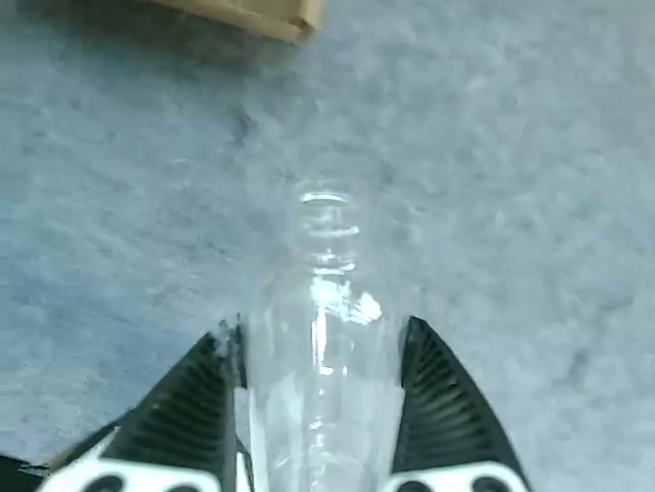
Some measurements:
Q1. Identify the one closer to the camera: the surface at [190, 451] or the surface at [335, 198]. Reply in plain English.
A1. The surface at [190, 451].

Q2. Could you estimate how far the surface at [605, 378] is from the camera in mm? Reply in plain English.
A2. Approximately 278 mm.

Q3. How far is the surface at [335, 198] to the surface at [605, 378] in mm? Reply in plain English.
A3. Estimated: 197 mm.

